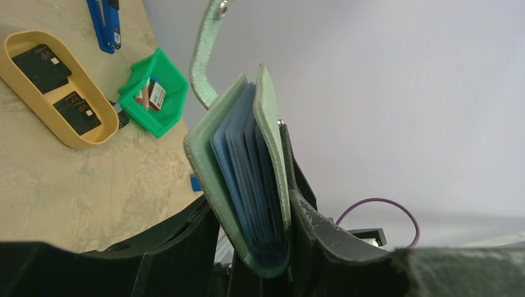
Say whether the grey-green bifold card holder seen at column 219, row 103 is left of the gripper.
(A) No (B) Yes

B

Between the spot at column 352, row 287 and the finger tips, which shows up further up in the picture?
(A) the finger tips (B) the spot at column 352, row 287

A

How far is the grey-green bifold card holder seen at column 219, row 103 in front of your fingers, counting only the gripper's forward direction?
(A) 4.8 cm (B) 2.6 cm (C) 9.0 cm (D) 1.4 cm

D

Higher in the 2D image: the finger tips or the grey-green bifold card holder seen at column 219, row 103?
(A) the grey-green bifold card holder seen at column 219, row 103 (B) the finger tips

A

